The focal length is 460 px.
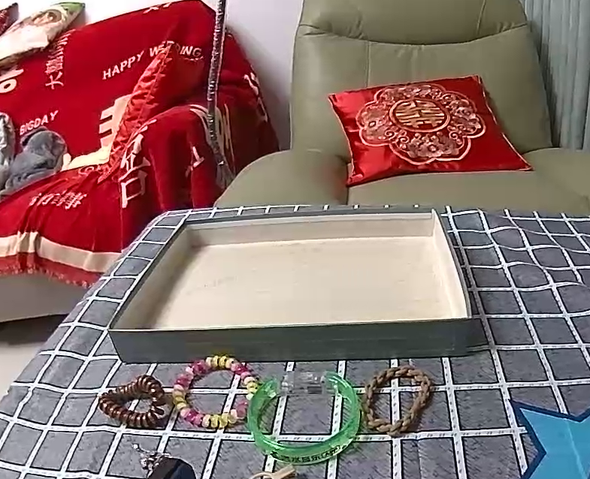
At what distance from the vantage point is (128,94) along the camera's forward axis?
155.8 centimetres

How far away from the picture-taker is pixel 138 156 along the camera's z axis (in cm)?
100.7

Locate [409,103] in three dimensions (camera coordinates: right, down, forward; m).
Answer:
(0.267, -0.344, 1.094)

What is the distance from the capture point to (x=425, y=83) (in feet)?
3.850

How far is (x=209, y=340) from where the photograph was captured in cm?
34.4

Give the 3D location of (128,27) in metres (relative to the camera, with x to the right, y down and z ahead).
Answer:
(-0.651, -0.812, 1.535)

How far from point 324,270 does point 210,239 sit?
15.9 centimetres

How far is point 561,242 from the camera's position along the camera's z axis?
1.559 feet

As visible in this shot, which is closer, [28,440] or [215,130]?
[28,440]

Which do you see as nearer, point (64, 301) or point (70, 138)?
point (64, 301)

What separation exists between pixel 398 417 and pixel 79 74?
1.751 m

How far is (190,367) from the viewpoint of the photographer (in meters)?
0.341

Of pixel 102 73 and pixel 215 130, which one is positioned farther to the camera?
pixel 102 73

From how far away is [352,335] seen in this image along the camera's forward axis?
32.6cm

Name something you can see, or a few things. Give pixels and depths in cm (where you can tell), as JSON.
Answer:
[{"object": "empty cream-lined tray", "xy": [290, 337], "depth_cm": 33.3}, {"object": "braided bracelet", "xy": [399, 398]}, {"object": "beaded bracelet", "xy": [215, 394]}, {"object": "green bangle", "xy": [305, 413]}, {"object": "brown coil bracelet", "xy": [136, 402]}]

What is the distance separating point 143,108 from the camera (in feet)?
3.802

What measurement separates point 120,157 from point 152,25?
2.141 ft

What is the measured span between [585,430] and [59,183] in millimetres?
1438
